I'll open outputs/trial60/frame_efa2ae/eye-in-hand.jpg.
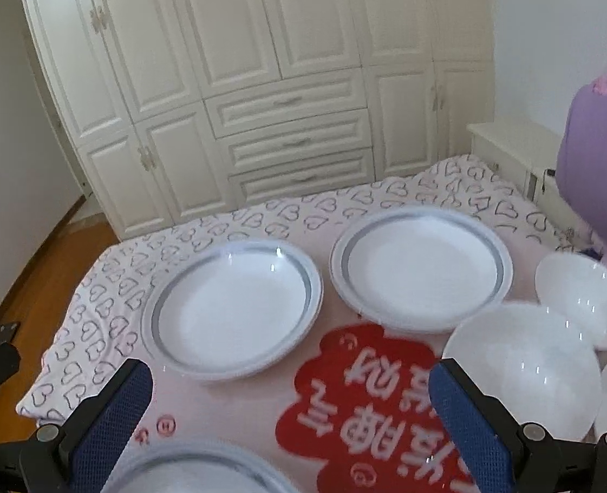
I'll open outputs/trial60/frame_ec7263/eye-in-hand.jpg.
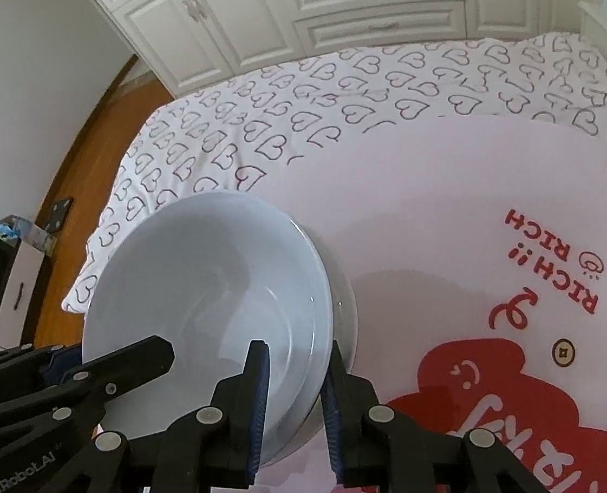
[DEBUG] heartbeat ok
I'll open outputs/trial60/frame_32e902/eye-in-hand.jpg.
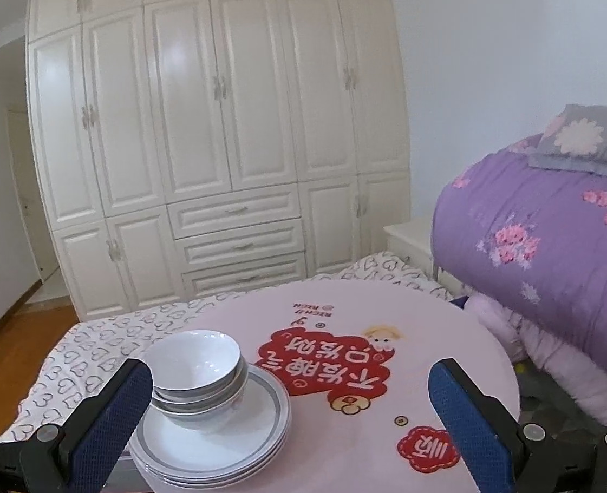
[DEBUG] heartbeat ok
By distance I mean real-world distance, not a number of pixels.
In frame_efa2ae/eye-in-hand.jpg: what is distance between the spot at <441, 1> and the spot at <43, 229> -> Approximately 3.28 m.
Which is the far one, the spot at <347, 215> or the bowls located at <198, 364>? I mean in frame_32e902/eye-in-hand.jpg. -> It's the spot at <347, 215>.
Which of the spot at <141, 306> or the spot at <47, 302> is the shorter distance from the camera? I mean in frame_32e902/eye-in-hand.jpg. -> The spot at <141, 306> is nearer the lens.
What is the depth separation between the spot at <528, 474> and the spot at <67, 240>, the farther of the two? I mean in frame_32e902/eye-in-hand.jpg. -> by 1.67 m
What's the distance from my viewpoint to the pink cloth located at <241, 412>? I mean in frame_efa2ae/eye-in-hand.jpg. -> Close to 0.26 m.
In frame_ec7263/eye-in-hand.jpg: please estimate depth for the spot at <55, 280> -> The depth is 1.45 m.
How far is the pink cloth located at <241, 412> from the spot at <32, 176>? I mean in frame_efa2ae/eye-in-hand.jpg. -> approx 3.04 m
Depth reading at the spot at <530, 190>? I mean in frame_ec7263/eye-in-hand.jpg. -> Its depth is about 0.19 m.
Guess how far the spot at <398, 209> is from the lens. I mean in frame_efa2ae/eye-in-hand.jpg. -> That's 0.43 m.
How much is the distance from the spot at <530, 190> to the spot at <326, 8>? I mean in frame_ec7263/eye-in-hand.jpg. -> I get 1.48 m.
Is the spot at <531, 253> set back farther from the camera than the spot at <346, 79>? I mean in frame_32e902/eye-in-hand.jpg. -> no
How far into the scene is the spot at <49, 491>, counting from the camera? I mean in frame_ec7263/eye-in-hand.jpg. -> About 0.04 m from the camera.
